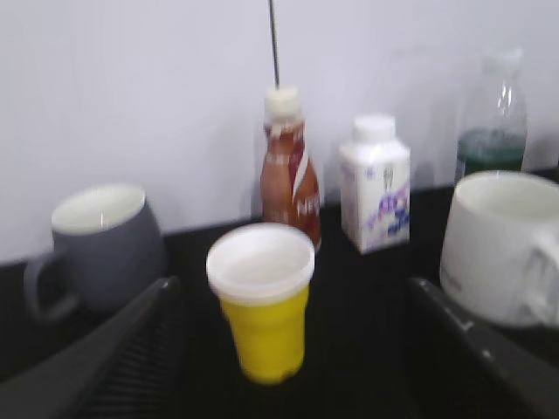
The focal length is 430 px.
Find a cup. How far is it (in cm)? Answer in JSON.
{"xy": [260, 264], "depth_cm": 29.2}
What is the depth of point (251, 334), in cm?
26.4
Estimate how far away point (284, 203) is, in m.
0.383
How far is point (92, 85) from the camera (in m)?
0.401
